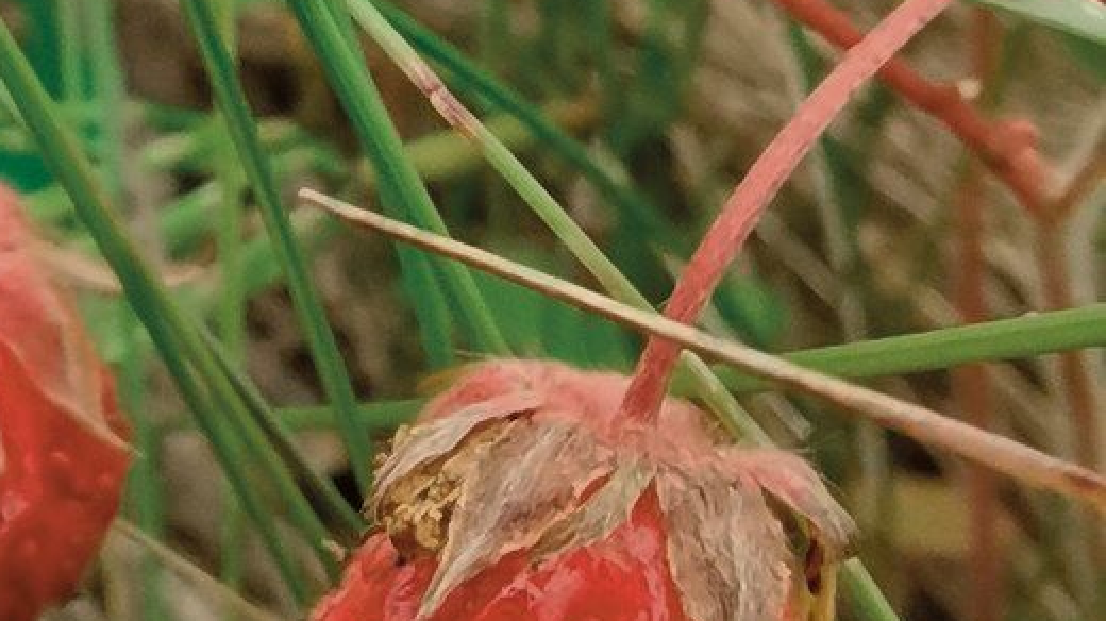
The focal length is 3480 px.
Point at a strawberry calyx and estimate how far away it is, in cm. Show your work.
Pixel: (594, 488)
Endpoints: (394, 441), (828, 568)
Size in pixels = sqrt((828 - 394)^2 + (568 - 441)^2) = 452 px
True size ≈ 1.1 cm
Depth = focal length * true size / size in pixels = 3480 * 1.1 / 452 = 8.5 cm
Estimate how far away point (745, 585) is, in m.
0.08
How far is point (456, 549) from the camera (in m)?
0.09
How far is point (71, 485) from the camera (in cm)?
10.3
